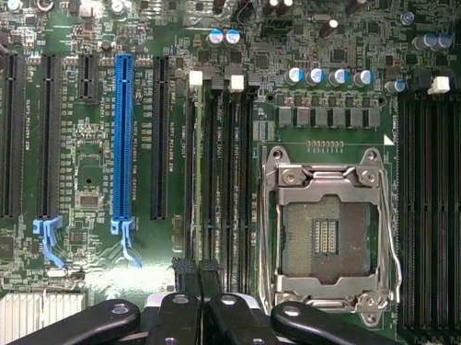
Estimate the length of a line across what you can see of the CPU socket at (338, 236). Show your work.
Actual span ≈ 7.8 cm
Edges: (258, 235), (392, 237)
Span in pixels = sqrt((392 - 258)^2 + (237 - 235)^2) = 134 px
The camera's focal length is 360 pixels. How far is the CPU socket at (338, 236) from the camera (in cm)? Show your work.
Depth = focal length * actual span / span in pixels = 360 * 7.8 / 134 = 21.0 cm
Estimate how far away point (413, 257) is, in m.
0.209
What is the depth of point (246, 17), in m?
0.209
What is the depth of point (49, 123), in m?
0.203
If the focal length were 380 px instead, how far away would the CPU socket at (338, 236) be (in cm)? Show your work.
Depth = focal length * actual span / span in pixels = 380 * 7.8 / 134 = 22.1 cm
